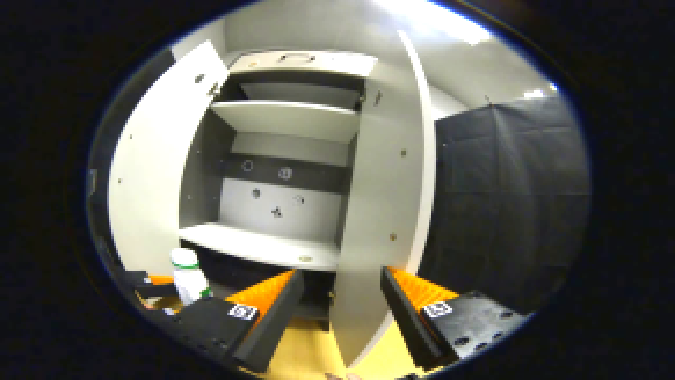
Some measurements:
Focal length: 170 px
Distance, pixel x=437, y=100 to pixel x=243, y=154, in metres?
~2.854 m
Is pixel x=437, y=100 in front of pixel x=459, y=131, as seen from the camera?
no
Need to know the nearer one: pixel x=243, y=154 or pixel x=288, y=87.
pixel x=288, y=87
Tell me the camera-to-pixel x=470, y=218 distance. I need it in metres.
~0.729 m
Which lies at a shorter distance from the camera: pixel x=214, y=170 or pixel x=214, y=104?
pixel x=214, y=104
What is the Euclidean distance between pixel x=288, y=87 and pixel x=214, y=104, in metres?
~0.286 m
